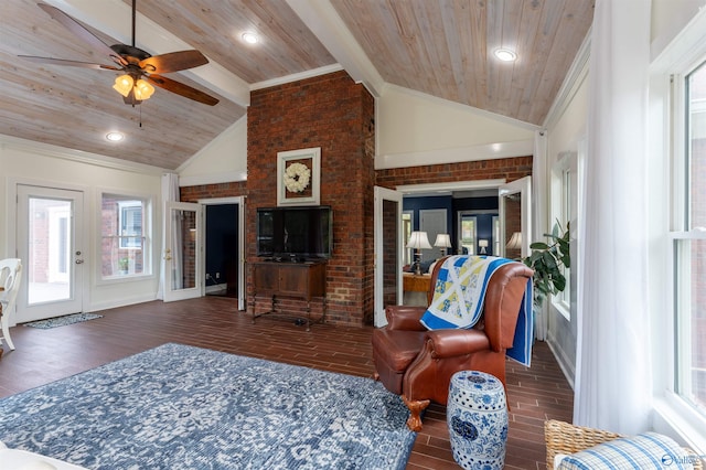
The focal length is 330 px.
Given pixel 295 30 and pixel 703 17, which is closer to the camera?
pixel 703 17

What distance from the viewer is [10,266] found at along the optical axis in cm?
378

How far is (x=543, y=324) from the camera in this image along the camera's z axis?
3.88m

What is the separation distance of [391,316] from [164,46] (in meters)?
3.81

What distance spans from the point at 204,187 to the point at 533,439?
253 inches

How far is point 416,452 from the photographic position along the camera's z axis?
6.23 ft

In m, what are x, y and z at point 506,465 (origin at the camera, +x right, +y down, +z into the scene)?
(0.83, 1.24, 1.79)

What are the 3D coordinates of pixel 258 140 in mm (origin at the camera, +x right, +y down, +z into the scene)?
(-1468, -1468, 5176)

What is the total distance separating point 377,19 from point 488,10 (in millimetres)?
1049

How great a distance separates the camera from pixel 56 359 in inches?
131

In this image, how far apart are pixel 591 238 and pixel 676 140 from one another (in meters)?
0.54

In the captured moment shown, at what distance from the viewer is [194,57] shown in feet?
8.46

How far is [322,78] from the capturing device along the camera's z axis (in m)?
4.68

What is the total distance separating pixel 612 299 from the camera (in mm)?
1515

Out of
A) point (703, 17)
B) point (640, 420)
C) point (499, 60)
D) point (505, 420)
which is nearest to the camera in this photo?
point (703, 17)

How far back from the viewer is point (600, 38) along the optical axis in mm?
1628

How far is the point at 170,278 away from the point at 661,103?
694cm

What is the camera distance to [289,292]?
4.48 meters

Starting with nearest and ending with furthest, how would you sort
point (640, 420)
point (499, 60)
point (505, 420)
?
point (640, 420) < point (505, 420) < point (499, 60)

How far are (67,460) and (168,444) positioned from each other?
0.48 meters

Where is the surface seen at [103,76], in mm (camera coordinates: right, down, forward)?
(-3113, -1973, 4145)

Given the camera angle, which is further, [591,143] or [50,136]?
[50,136]

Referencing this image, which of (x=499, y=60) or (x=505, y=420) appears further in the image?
(x=499, y=60)
